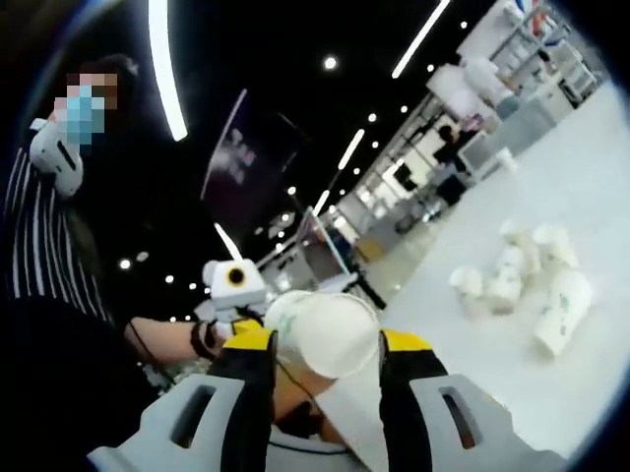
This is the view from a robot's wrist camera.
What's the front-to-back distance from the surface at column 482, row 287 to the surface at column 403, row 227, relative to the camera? 4.75 m
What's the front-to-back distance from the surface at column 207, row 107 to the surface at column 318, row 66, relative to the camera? 0.49 m
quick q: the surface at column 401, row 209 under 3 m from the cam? no
